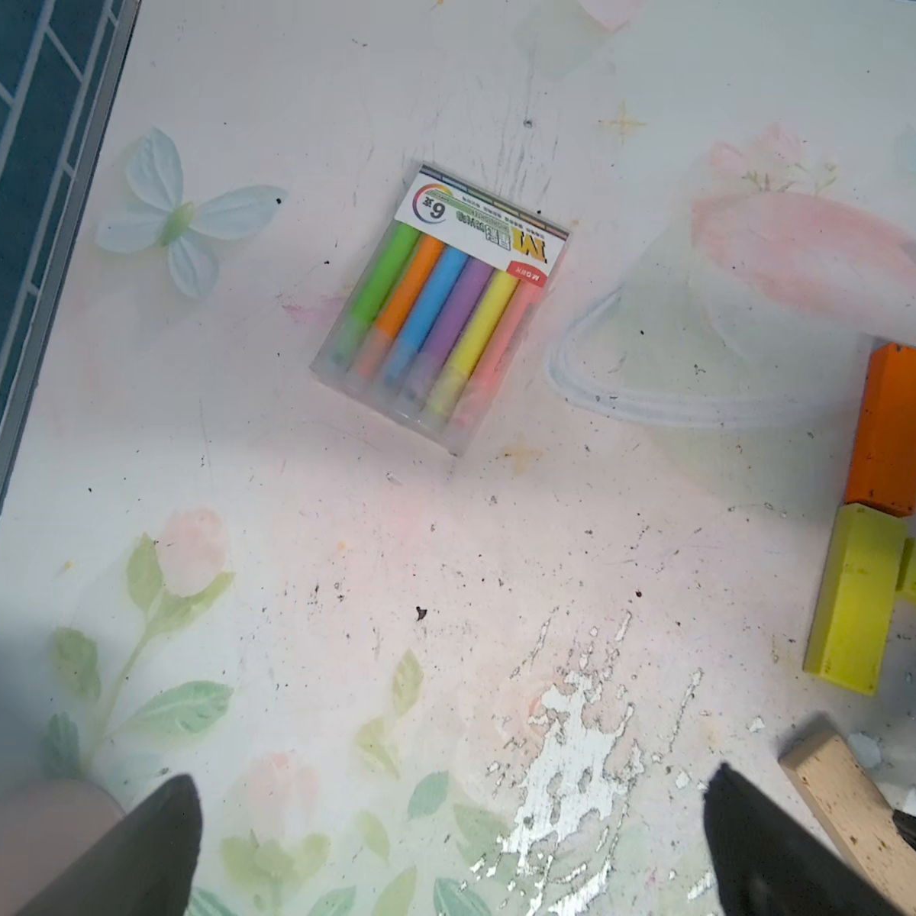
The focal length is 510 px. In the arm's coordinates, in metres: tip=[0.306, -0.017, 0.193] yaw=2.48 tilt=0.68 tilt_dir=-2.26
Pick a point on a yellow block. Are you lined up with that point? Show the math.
Yellow block: pixel (862, 567)
Where the gripper would land if it went straight down: (445, 661)
Offset right in the picture: about 0.221 m
Offset up in the picture: about 0.047 m
Picture right, in the arm's axes = (cos(yaw), sin(yaw)) = (cos(2.48), sin(2.48)) = (-0.789, 0.614)
Picture up, in the arm's axes = (-sin(yaw), cos(yaw)) = (-0.614, -0.789)
Move = offset right * picture right + offset up * picture up = 0.221 * (-0.789, 0.614) + 0.047 * (-0.614, -0.789) = (-0.203, 0.099) m
New position = tip + move = (0.306, -0.017) + (-0.203, 0.099) = (0.103, 0.082) m
Distance to move = sqrt((-0.203)^2 + 0.099^2) = 0.226 m
Lined up (within 0.02 m)? 0.226 >= 0.02, so no
